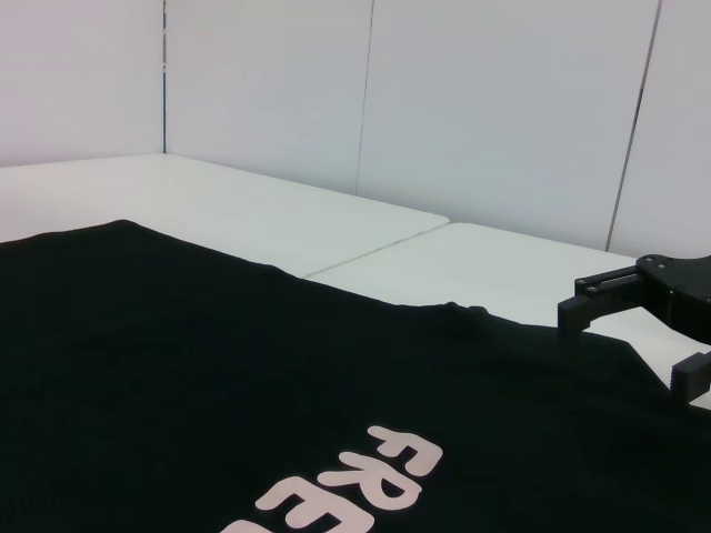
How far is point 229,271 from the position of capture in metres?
0.62

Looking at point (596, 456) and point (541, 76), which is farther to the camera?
point (541, 76)

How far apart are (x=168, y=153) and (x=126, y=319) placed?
0.68m

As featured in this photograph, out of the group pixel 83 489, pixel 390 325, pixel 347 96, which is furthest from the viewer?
pixel 347 96

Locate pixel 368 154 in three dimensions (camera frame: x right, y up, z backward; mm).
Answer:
(29, 163, -956)

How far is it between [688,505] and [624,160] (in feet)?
1.76

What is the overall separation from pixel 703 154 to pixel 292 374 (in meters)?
0.57

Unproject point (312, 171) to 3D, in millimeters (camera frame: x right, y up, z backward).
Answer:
(-53, 147, -1007)

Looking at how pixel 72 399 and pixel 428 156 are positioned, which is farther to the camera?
pixel 428 156

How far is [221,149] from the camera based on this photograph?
1.08 m

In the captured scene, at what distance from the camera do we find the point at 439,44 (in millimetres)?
869

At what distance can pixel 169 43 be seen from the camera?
1070 mm

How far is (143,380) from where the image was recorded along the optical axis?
421 millimetres

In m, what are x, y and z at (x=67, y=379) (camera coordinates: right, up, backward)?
(-0.171, -0.067, -0.416)

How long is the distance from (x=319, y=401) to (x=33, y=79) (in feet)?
2.49

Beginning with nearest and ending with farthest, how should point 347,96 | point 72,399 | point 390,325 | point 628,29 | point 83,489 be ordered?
point 83,489, point 72,399, point 390,325, point 628,29, point 347,96

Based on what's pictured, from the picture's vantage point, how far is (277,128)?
3.338 ft

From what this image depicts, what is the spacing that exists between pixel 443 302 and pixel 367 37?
1.530 ft

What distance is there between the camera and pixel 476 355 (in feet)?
1.55

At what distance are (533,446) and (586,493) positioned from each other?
43 mm

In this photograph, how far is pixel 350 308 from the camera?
555 millimetres

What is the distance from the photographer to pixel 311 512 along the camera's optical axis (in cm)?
31.5

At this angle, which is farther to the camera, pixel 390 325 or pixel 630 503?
pixel 390 325
